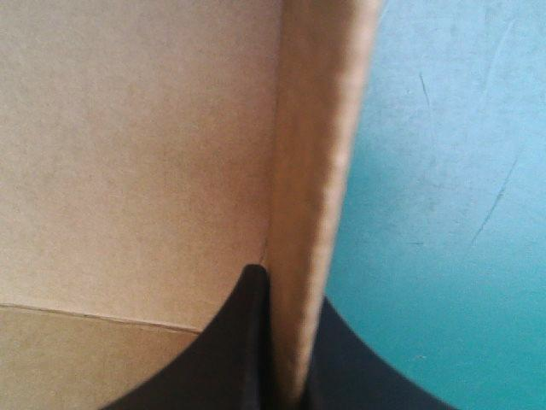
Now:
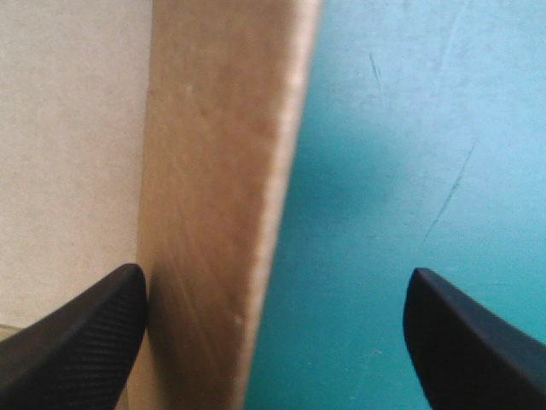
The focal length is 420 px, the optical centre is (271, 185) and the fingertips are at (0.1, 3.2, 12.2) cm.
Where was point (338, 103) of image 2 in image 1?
[389, 118]
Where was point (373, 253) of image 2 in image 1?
[420, 259]
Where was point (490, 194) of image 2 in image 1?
[532, 205]
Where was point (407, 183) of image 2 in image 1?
[453, 192]
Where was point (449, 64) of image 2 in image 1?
[493, 83]
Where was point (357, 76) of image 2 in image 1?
[408, 93]
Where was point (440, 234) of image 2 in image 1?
[484, 242]
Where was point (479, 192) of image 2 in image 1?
[522, 203]
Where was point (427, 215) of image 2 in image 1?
[472, 224]
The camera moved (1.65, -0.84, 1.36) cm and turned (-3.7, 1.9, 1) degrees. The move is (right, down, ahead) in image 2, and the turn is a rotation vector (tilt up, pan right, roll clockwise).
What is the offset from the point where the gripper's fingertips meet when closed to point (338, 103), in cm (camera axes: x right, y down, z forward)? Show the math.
Match in image 1: (389, 118)
Lens distortion: small
Corrected for the turn = (389, 118) rotated by (3.7, -1.9, -1) degrees = (374, 89)
Parallax in x = 374 − 338 = 36 px
Pixels from centre = 374 − 271 = 103 px
Depth = (focal length × move right − pixels from centre × move ahead) ÷ parallax = (420 × 1.65 − 103 × 1.36) ÷ 36 = (693 − 140.08) ÷ 36 = 552.92 ÷ 36 = 15.4 cm
Right of the camera = (x − centre x) × depth ÷ focal length = (338 − 271) × 15.4 ÷ 420 = 2.5 cm
Down from the camera = (y − centre y) × depth ÷ focal length = (103 − 185) × 15.4 ÷ 420 = -3.0 cm
From the fingertips = (right, down, depth) − fingertips = (2.5, -3.0, 15.4) − (0.1, 3.2, 12.2) = (2.4, -6.2, 3.2) cm
Would the fingertips close on that exact spot? no
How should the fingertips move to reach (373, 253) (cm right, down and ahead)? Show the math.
Match in image 1: (420, 259)
Lens distortion: small
Corrected for the turn = (420, 259) rotated by (3.7, -1.9, -1) degrees = (404, 228)
Parallax in x = 404 − 373 = 31 px
Pixels from centre = 404 − 271 = 133 px
Depth = (focal length × move right − pixels from centre × move ahead) ÷ parallax = (420 × 1.65 − 133 × 1.36) ÷ 31 = (693 − 180.88) ÷ 31 = 512.12 ÷ 31 = 16.5 cm
Right of the camera = (x − centre x) × depth ÷ focal length = (373 − 271) × 16.5 ÷ 420 = 4.0 cm
Down from the camera = (y − centre y) × depth ÷ focal length = (253 − 185) × 16.5 ÷ 420 = 2.7 cm
From the fingertips = (right, down, depth) − fingertips = (4.0, 2.7, 16.5) − (0.1, 3.2, 12.2) = (3.9, -0.5, 4.3) cm
Would the fingertips close on that exact spot? no
